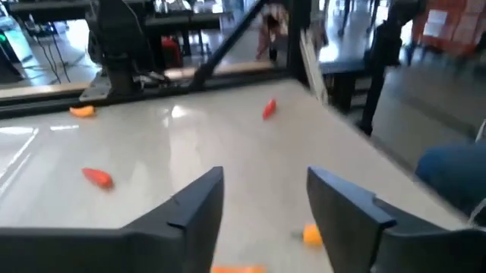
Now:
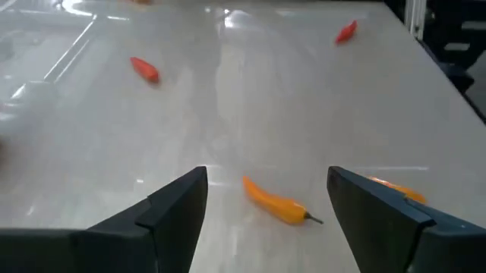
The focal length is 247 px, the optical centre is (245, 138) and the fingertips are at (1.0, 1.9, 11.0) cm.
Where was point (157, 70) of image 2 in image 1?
[110, 175]
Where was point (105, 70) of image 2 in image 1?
[53, 183]
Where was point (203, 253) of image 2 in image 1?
out of view
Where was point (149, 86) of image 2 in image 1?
[104, 192]
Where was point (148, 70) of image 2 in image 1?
[101, 177]
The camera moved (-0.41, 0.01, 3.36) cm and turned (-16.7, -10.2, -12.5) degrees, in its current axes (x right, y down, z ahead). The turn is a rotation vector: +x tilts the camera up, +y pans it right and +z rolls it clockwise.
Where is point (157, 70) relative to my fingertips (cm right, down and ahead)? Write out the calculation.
In image 1: (110, 175)
Lens distortion: small
Corrected for the turn = (110, 175) rotated by (16.7, 10.2, 12.5) degrees = (164, 79)
Shift in y = 79 - 70 = 9 px, too small to triangulate
Depth ≈ 27.6 cm
Right of the camera = (x - centre x) × depth / focal length = (157 - 245) × 27.6 / 247 = -9.8 cm
Down from the camera = (y - centre y) × depth / focal length = (70 - 138) × 27.6 / 247 = -7.6 cm
Offset = (right, down, depth) - fingertips = (-9.8, -7.6, 27.6) - (1.0, 1.9, 11.0) = (-10.8, -9.5, 16.6) cm
Between the fingers? no
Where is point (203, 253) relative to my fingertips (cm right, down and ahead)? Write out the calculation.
In image 1: out of view, so can't triangulate
Depth ≈ 16.6 cm
Right of the camera = (x - centre x) × depth / focal length = (203 - 245) × 16.6 / 247 = -2.8 cm
Down from the camera = (y - centre y) × depth / focal length = (253 - 138) × 16.6 / 247 = 7.7 cm
Offset = (right, down, depth) - fingertips = (-2.8, 7.7, 16.6) - (1.0, 1.9, 11.0) = (-3.8, 5.8, 5.6) cm
Between the fingers? no
